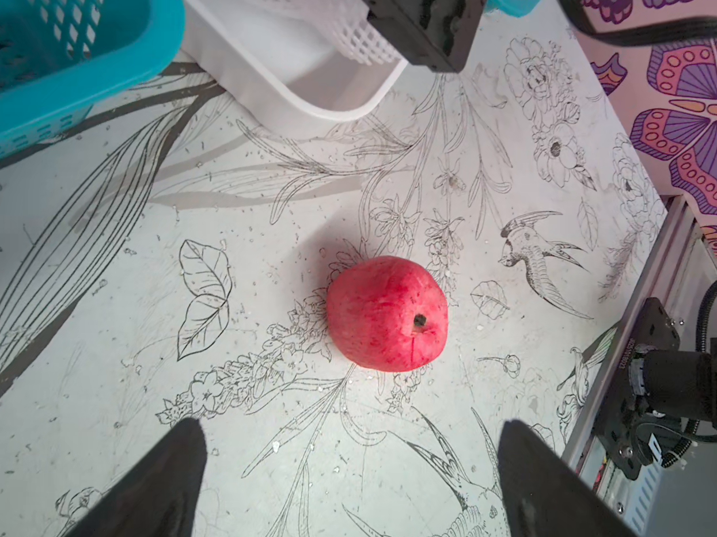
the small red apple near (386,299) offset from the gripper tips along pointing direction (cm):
12
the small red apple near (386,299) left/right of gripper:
right
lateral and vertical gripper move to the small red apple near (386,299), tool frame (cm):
right: 2, down: 5
